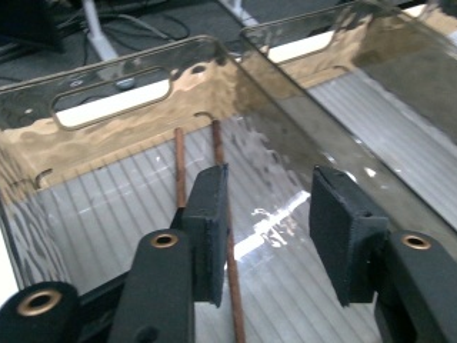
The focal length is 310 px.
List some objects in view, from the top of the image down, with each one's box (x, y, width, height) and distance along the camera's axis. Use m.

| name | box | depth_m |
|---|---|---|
| brown wooden stick | [211, 119, 35, 224] | 0.269 |
| brown wooden stick | [174, 127, 13, 82] | 0.257 |

